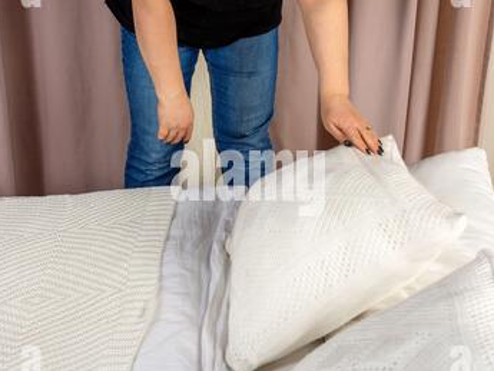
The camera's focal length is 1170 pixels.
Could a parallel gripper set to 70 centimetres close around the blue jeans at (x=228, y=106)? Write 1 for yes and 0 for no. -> 1
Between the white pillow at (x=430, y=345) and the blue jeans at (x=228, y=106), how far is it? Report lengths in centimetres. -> It comes to 127.1 centimetres.
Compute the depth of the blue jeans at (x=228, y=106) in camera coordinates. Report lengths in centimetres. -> The depth is 306.7 centimetres.
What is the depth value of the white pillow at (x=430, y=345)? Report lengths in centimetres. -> It's 194.5 centimetres away.
